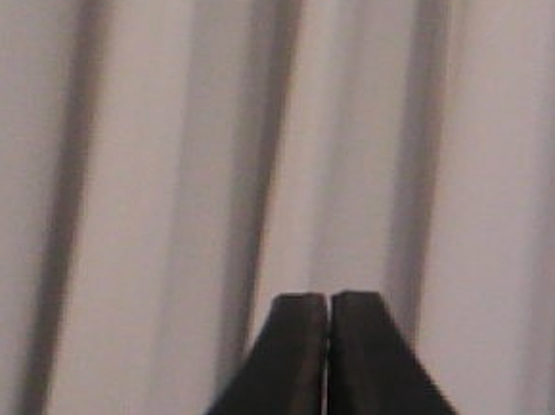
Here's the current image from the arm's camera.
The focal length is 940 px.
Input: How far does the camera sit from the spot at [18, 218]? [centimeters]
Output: Roughly 67.1 centimetres from the viewpoint.
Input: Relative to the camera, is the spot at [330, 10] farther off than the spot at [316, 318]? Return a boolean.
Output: true
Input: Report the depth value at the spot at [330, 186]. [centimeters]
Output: Its depth is about 65.5 centimetres.
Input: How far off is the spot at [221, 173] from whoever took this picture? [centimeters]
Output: About 67.1 centimetres from the camera.
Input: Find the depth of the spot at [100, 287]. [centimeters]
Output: Looks like 66.5 centimetres.
